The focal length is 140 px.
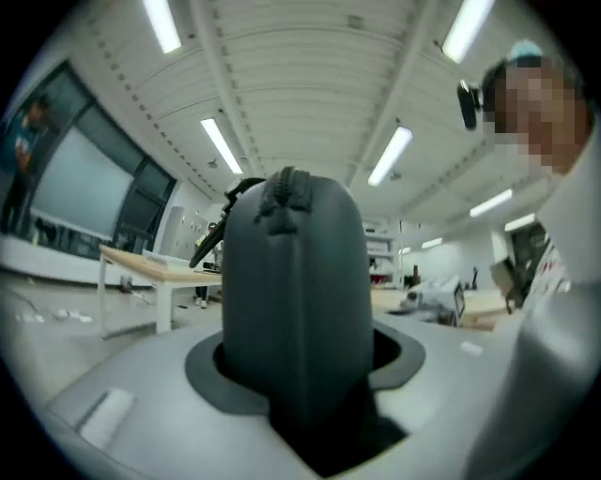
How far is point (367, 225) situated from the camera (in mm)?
3894

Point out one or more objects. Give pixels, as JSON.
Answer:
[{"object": "zipper", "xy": [284, 190]}, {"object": "dark glasses case", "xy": [293, 301]}]
